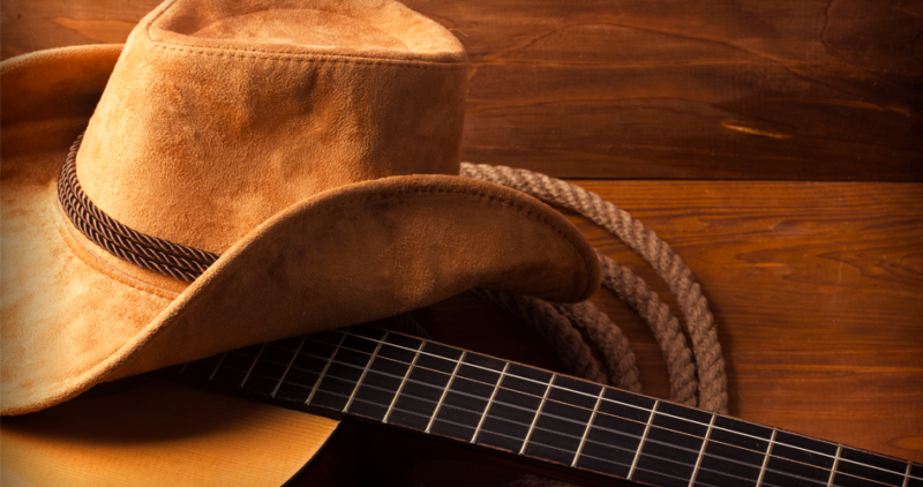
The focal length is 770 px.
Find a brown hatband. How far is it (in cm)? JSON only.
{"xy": [124, 234], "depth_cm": 26.9}
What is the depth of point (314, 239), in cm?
26.2
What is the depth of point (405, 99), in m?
0.27
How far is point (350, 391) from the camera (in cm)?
27.4
